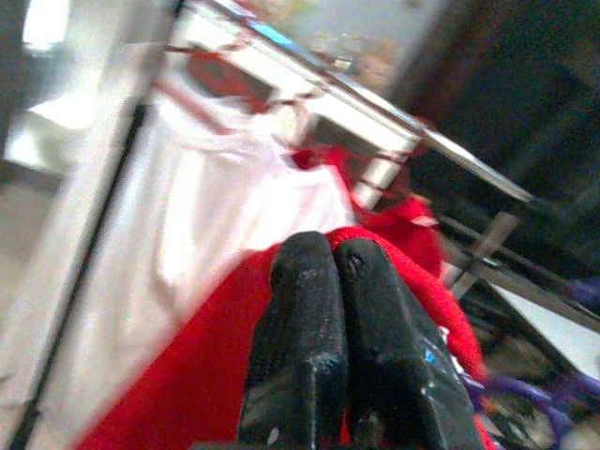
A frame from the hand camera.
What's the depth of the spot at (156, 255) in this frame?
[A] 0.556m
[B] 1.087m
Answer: [A] 0.556m
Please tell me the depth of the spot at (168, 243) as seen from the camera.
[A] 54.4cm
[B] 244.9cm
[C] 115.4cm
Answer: [A] 54.4cm
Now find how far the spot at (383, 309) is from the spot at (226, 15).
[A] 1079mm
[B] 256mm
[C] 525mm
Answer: [C] 525mm
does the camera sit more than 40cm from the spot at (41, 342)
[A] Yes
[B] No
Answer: [A] Yes
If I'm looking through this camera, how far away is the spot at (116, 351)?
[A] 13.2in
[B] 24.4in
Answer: [B] 24.4in
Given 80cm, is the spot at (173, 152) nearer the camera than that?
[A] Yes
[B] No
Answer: [A] Yes
